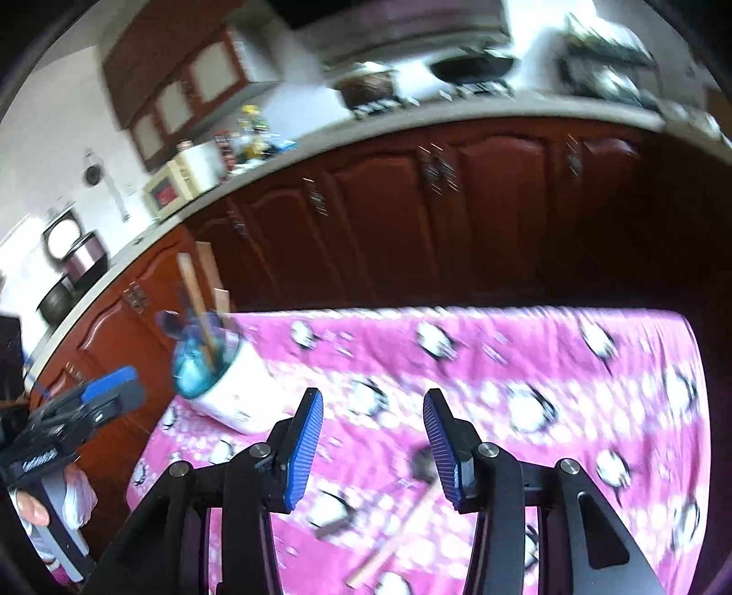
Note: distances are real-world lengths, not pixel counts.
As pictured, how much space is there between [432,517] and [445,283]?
0.894 m

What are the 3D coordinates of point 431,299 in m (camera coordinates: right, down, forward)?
(0.244, -0.101, 1.088)

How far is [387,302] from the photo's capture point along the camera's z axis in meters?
1.166

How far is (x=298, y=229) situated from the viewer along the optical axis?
1.009m

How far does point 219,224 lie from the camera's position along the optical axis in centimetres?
107.9

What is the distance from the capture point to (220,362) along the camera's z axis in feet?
1.182

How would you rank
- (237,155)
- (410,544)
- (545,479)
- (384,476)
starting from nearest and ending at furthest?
(545,479)
(410,544)
(384,476)
(237,155)

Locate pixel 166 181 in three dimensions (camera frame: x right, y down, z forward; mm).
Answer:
(-1145, -814, 1137)

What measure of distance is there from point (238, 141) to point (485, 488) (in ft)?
5.067

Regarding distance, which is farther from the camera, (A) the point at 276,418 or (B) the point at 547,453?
(A) the point at 276,418

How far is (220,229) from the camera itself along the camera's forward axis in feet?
3.611

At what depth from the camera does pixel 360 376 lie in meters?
0.354

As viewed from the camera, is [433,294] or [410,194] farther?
[433,294]

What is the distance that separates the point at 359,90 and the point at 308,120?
1.904 ft

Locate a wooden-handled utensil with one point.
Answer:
(388,544)

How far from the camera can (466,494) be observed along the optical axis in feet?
0.208

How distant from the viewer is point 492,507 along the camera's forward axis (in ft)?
0.173

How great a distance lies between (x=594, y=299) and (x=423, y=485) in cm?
102.0
